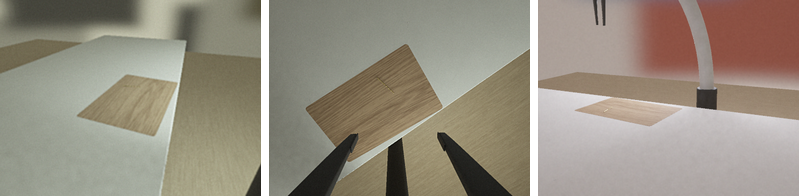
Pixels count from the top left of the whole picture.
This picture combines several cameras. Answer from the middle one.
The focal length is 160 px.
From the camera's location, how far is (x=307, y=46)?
42.0 centimetres

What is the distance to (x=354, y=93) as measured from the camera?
455 mm

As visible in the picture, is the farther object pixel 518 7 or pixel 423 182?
pixel 423 182

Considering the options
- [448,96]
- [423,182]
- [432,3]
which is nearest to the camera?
[432,3]

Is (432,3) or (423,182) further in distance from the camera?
(423,182)

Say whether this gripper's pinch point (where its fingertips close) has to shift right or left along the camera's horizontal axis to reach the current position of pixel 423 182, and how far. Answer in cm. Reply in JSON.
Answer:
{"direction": "right", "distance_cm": 23.8}

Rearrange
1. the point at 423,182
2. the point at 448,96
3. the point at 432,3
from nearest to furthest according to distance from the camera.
the point at 432,3 → the point at 448,96 → the point at 423,182

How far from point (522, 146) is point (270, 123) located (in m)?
1.906

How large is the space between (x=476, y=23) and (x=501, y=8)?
7.0cm

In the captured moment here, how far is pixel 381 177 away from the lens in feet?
5.116

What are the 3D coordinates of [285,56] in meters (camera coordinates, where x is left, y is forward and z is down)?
(0.296, 0.423, -0.109)

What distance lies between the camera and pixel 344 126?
47.7cm

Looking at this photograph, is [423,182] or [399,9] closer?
[399,9]

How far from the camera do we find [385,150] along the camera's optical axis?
1.490 metres

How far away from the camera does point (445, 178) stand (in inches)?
62.70

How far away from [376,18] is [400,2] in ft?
0.225

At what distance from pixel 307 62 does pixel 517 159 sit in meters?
1.918

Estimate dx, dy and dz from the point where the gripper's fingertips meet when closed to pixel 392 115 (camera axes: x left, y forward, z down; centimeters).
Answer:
(1.8, 30.7, 1.1)

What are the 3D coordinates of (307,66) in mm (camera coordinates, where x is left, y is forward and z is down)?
(242, 432, -84)

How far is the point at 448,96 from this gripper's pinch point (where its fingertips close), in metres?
0.335

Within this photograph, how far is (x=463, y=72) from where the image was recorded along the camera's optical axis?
0.453 m

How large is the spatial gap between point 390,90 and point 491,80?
121.8 centimetres

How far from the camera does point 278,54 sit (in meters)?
0.421

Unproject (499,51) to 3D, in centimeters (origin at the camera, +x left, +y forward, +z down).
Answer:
(-27.0, 44.3, -12.6)

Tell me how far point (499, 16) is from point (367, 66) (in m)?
0.365

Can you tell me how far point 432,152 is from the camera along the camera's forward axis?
151.7 centimetres
